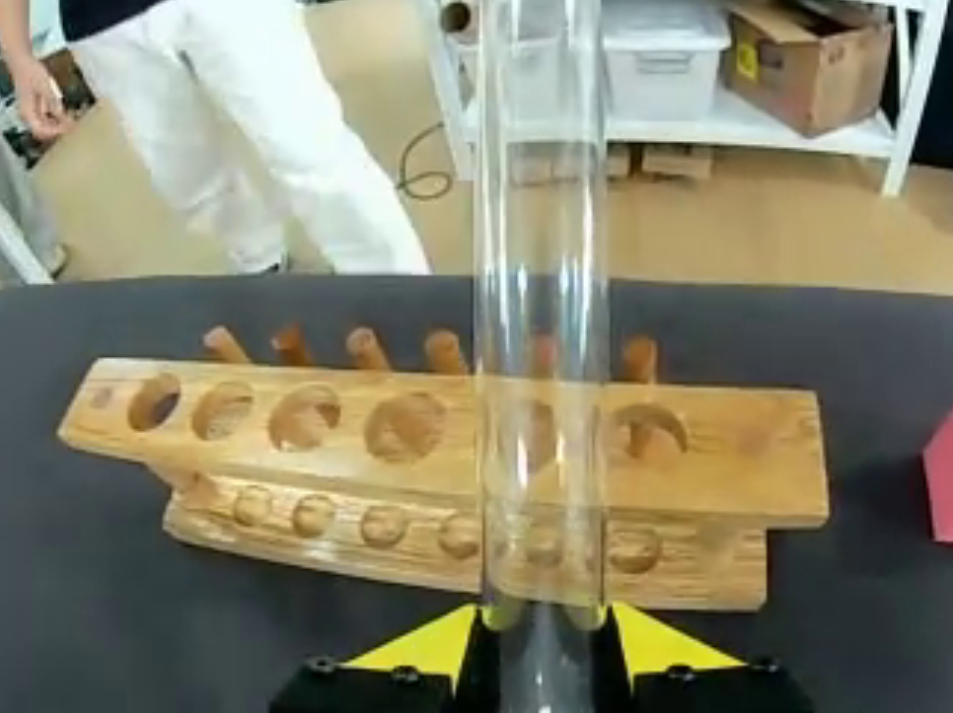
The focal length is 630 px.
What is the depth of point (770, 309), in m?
0.277
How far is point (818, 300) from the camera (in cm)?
27.8
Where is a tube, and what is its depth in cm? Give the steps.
Location: (537, 66)
Edges: (480, 445), (602, 445)
Apparent size = 602 - 480 = 122 px
Actual size ≈ 2.0 cm
Distance = focal length * actual size / apparent size = 630 * 2.0 / 122 = 10.3 cm
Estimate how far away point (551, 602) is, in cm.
9.7
